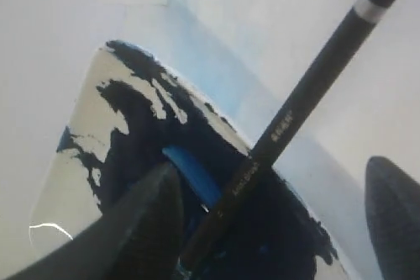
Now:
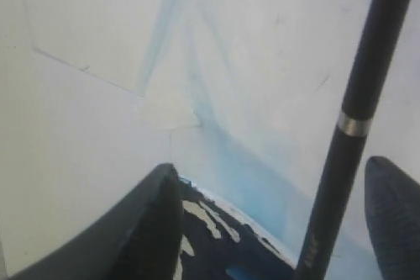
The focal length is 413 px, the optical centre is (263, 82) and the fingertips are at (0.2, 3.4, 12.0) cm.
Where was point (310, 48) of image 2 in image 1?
out of view
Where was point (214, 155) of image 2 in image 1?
[176, 37]
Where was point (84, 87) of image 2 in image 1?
out of view
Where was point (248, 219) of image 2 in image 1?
[209, 99]
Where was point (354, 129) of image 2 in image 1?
[368, 13]
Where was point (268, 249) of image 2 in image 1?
[218, 132]
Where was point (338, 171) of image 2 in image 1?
[337, 53]
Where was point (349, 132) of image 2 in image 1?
[362, 15]
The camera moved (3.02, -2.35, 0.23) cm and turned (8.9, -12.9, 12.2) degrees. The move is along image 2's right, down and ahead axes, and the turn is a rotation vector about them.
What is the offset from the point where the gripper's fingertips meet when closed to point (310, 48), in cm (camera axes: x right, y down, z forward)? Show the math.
In image 1: out of view, so can't triangulate
Depth by eye ~ 16.4 cm
Right of the camera = (x - centre x) * depth / focal length = (310 - 263) * 16.4 / 413 = 1.9 cm
Down from the camera = (y - centre y) * depth / focal length = (48 - 82) * 16.4 / 413 = -1.4 cm
From the fingertips = (right, down, depth) - fingertips = (1.9, -1.4, 16.4) - (0.2, 3.4, 12.0) = (1.7, -4.8, 4.4) cm
Between the fingers? no
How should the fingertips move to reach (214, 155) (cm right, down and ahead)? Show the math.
In image 1: (176, 37)
Lens distortion: small
Corrected for the turn = (176, 37) rotated by (-8.9, 12.9, -12.2) degrees = (269, 111)
Shift in x = 269 - 214 = 55 px
Pixels from centre = 269 - 263 = 6 px
Depth = (focal length * move right - pixels from centre * move ahead) / shift = (413 * 3.02 - 6 * 0.23) / 55 = (1247.26 - 1.38) / 55 = 1245.88 / 55 = 22.7 cm
Right of the camera = (x - centre x) * depth / focal length = (214 - 263) * 22.7 / 413 = -2.7 cm
Down from the camera = (y - centre y) * depth / focal length = (155 - 82) * 22.7 / 413 = 4.0 cm
From the fingertips = (right, down, depth) - fingertips = (-2.7, 4.0, 22.7) - (0.2, 3.4, 12.0) = (-2.9, 0.6, 10.7) cm
Between the fingers? no
